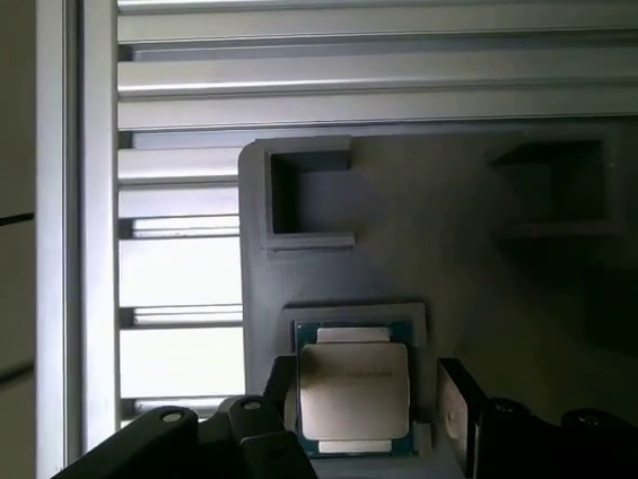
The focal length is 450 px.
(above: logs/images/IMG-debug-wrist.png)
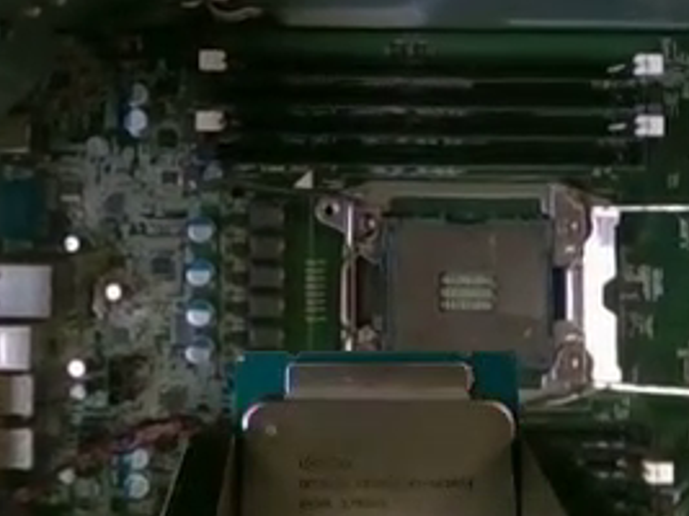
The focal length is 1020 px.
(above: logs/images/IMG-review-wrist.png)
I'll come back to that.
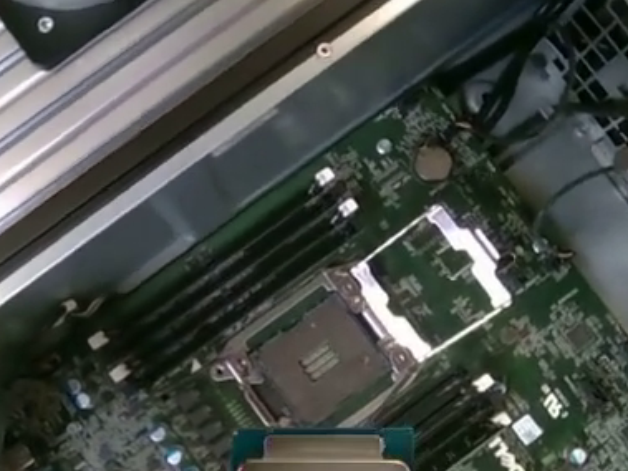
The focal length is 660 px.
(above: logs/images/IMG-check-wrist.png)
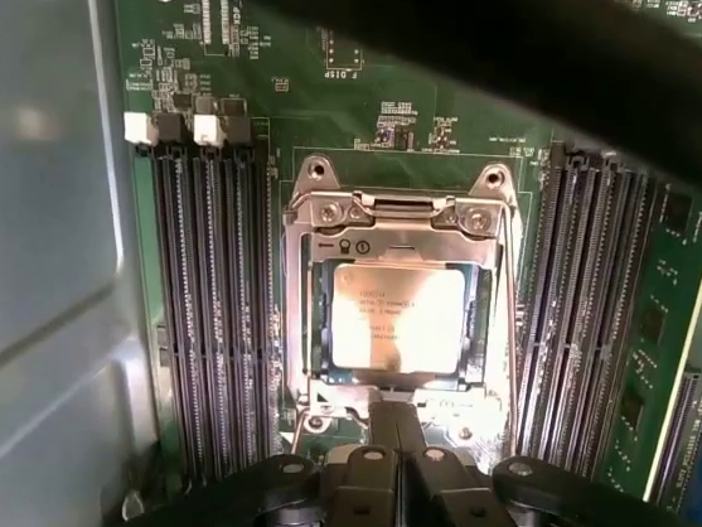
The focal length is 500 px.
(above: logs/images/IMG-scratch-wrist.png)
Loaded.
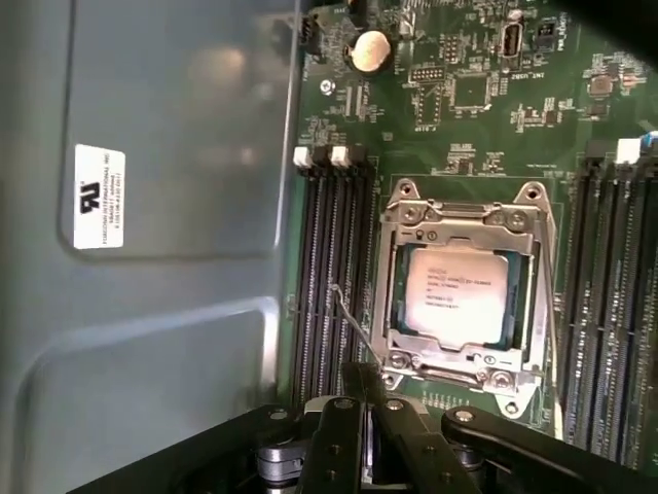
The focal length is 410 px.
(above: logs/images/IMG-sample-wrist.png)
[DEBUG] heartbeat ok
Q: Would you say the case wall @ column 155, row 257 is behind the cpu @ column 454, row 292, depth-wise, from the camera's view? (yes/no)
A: no
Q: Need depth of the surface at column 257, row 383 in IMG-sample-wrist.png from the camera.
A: 219 mm
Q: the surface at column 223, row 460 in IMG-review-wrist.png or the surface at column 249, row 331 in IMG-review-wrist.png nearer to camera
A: the surface at column 223, row 460 in IMG-review-wrist.png
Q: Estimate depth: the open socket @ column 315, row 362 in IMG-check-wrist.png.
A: 346 mm
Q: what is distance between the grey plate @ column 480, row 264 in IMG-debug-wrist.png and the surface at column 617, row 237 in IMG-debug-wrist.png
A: 60 mm
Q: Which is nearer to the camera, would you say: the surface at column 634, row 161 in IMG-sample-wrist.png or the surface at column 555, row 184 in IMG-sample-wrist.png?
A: the surface at column 634, row 161 in IMG-sample-wrist.png
